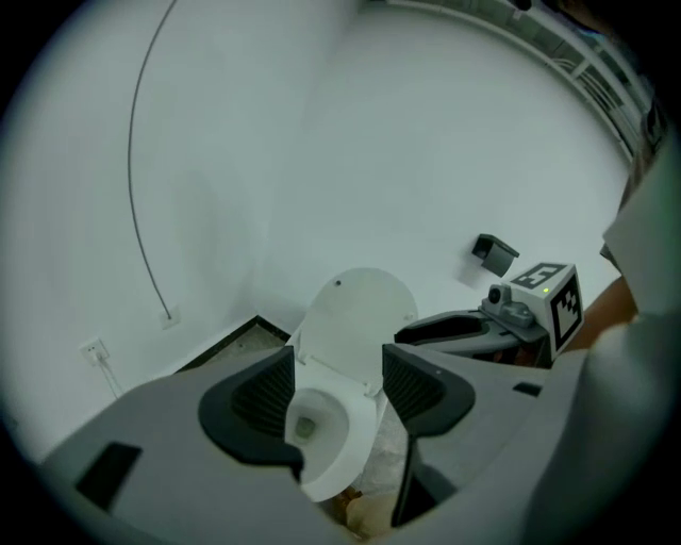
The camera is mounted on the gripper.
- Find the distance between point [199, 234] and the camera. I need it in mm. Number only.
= 486
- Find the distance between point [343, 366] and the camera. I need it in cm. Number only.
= 53.1
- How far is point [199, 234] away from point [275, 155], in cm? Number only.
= 50.7
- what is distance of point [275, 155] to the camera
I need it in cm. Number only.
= 65.7
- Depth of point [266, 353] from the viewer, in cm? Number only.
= 7.9
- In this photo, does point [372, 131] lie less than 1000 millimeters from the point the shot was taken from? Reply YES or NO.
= YES
